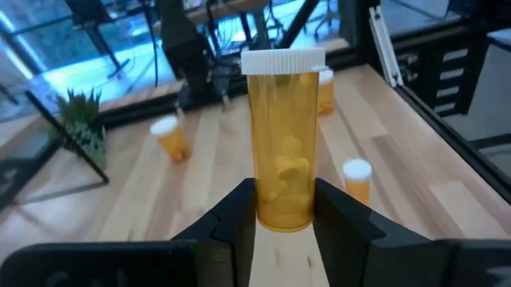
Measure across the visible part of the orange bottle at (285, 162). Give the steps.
Actual size: about 6.1 cm
Opposite edges: (283, 48), (287, 232)
Size in pixels = sqrt((287 - 283)^2 + (232 - 48)^2) = 184 px
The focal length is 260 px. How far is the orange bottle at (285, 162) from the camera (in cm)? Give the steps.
Distance from the camera = focal length * actual size / size in pixels = 260 * 6.1 / 184 = 8.6 cm
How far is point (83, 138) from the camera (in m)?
0.508
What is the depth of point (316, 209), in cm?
9.3
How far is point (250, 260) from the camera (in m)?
0.086
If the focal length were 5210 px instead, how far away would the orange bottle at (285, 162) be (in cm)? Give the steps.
Distance from the camera = focal length * actual size / size in pixels = 5210 * 6.1 / 184 = 172.7 cm
